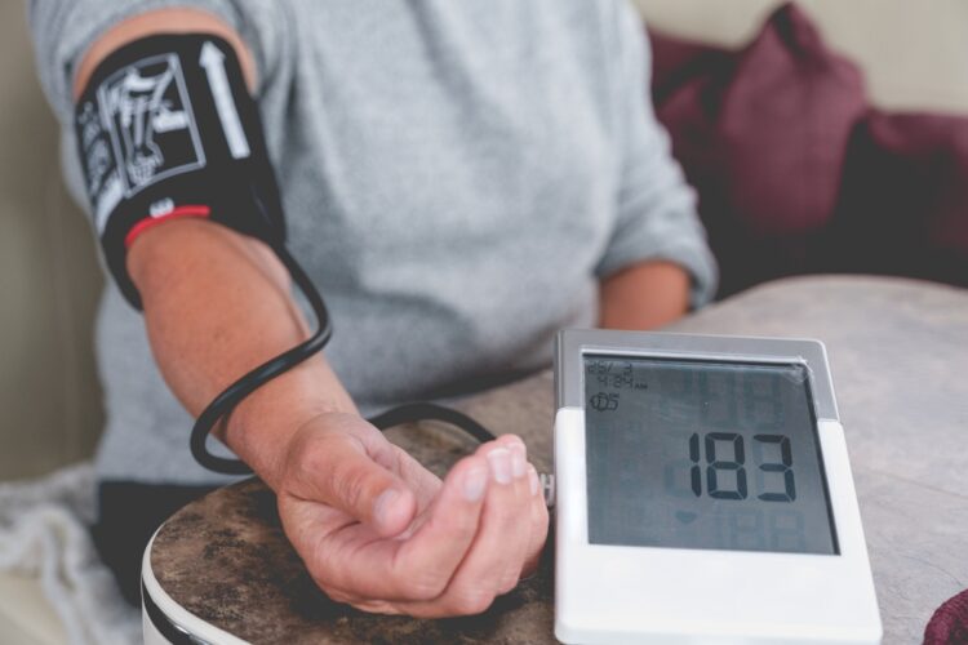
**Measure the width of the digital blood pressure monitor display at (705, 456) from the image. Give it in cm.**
It's about 8.4 cm across.

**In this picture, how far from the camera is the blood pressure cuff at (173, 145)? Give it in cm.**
The blood pressure cuff at (173, 145) sits about 92.8 cm away.

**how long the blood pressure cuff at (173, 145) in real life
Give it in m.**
That's around 0.144 m.

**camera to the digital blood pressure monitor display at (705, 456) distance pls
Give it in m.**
I'd estimate 0.785 m.

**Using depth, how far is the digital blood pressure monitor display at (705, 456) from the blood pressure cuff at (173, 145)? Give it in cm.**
Close to 33.5 cm.

